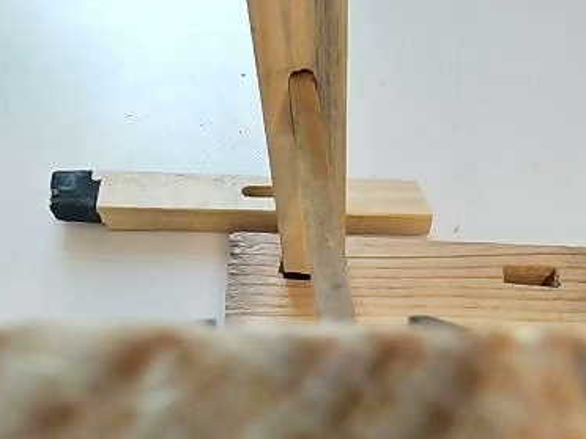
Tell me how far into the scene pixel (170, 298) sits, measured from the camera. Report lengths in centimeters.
Approximately 27.9cm
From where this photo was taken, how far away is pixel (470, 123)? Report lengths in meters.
Approximately 0.390m
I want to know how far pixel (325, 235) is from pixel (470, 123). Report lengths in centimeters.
Approximately 32.6cm
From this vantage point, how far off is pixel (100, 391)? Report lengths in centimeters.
Approximately 7.1cm
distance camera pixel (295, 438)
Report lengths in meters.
Approximately 0.058m
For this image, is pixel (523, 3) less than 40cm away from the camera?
No
